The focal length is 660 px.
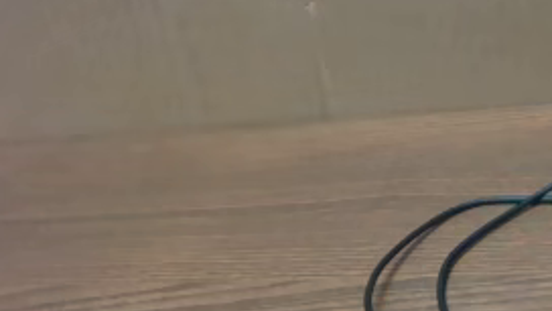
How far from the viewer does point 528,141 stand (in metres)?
0.53

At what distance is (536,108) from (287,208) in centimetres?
25.2

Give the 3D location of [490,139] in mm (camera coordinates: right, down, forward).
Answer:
(184, -14, 546)

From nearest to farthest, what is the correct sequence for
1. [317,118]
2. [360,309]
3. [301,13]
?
[360,309] → [301,13] → [317,118]

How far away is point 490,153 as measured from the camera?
52.4cm

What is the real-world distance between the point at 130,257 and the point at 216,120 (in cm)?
22.5

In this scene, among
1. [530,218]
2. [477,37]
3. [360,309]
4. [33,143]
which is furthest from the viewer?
[33,143]

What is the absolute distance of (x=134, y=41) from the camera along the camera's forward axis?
2.267 feet

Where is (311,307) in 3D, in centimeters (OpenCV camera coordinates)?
(2.3, 9.3, 40.5)

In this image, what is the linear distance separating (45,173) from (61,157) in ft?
0.10

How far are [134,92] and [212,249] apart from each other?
10.84 inches

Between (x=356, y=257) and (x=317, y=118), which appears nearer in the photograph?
(x=356, y=257)

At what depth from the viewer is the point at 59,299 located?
0.48m

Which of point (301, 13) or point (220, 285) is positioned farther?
point (301, 13)

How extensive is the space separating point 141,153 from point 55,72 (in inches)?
5.28

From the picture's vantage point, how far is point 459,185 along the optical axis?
48.9 centimetres

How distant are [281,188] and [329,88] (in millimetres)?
138

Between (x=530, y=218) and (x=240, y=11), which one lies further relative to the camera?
(x=240, y=11)

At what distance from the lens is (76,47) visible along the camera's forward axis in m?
0.72

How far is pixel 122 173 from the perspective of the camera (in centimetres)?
65.2

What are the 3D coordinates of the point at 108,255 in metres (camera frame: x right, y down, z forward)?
(-0.119, 0.074, 0.520)

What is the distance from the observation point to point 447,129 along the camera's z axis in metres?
0.58

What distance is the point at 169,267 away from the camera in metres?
0.48
